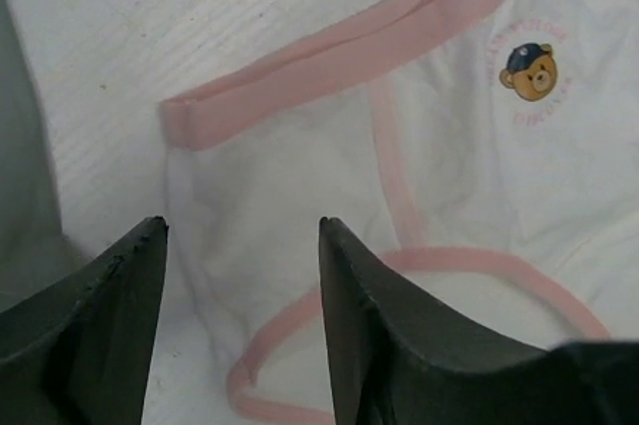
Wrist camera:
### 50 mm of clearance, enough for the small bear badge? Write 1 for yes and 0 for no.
1

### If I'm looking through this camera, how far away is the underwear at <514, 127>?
Looks like 222 mm.

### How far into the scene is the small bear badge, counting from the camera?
Estimated at 222 mm.

